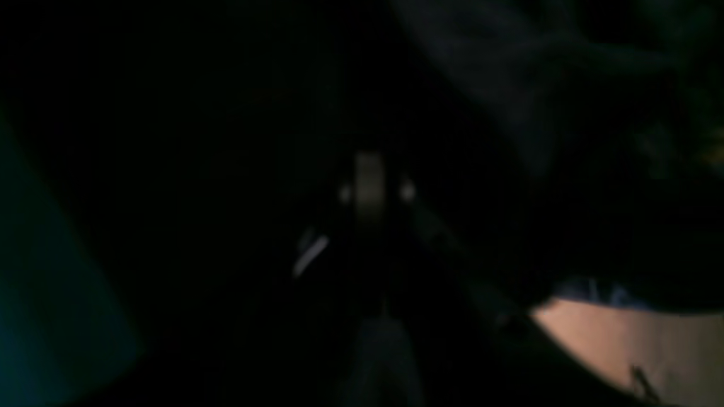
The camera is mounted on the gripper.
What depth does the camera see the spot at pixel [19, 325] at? 9.7 centimeters.
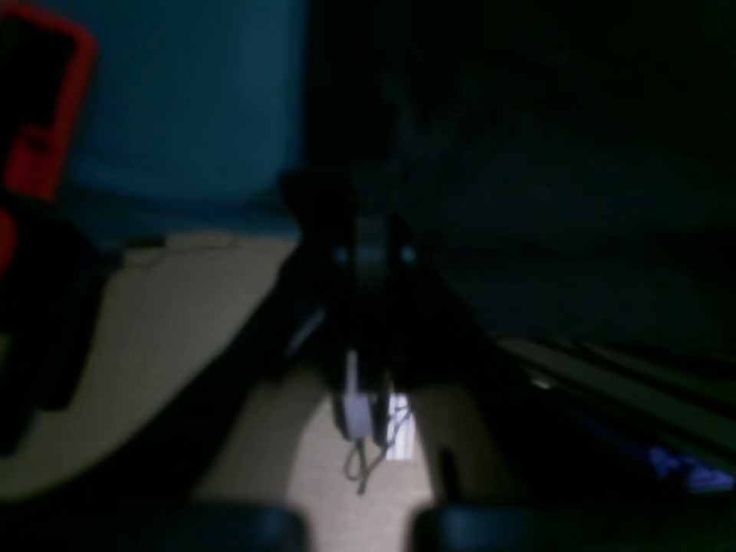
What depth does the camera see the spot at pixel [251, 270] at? 90.9 centimeters.
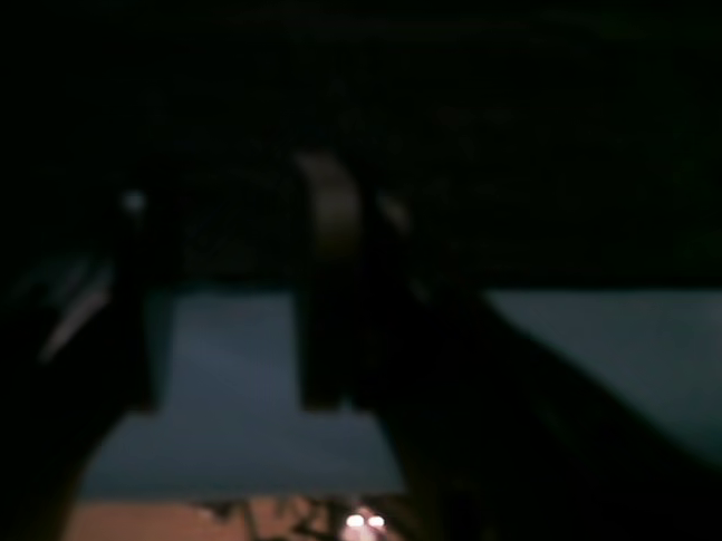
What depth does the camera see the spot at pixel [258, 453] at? 20.5 centimeters.
